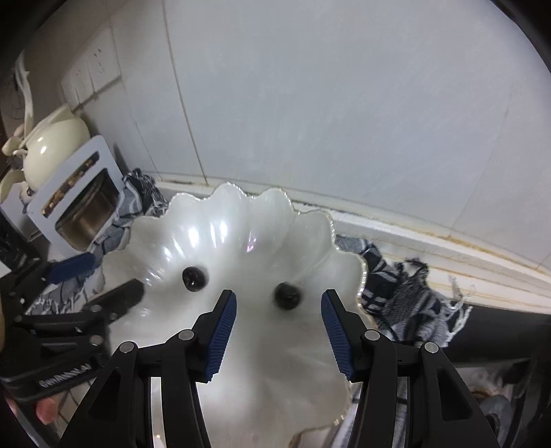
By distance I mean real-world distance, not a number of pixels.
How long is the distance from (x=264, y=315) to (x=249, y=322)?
0.057 ft

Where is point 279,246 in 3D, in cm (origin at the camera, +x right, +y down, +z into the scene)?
(0.1, 1.1, 24.4)

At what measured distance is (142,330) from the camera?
7.51 inches

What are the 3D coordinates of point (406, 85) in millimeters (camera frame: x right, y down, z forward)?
(103, -122, 116)

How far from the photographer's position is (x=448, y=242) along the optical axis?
21.0 centimetres

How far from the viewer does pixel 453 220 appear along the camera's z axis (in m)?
0.190

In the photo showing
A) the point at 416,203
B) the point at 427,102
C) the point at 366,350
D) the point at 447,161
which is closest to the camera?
the point at 366,350

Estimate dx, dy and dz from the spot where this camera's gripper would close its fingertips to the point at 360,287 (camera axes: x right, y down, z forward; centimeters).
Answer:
(6.8, 0.6, 3.7)

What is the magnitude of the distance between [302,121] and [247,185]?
119mm

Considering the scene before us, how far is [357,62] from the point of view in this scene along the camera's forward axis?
11.8cm

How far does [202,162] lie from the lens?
0.866 ft

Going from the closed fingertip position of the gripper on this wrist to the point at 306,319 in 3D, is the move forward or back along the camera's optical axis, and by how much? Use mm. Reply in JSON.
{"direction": "forward", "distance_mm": 72}

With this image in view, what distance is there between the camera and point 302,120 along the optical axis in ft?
0.588

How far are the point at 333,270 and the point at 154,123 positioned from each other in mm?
299

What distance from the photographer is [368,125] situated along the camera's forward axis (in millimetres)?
159

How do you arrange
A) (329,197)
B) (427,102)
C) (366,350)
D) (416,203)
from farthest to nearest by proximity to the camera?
(329,197) → (416,203) → (427,102) → (366,350)

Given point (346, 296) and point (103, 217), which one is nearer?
point (346, 296)

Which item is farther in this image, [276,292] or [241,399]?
[276,292]

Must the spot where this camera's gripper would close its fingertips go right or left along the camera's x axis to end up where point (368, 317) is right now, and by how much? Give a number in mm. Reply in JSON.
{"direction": "right", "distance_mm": 69}

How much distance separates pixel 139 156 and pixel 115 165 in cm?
5.3

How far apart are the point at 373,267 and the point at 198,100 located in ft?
0.897

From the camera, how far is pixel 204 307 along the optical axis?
219mm

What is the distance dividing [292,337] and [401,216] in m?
0.183

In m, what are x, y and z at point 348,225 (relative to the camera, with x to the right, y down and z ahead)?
(0.084, -0.014, 0.245)

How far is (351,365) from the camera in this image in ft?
0.211

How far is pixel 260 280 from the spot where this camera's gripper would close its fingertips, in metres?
0.111

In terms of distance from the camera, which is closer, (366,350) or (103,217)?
(366,350)
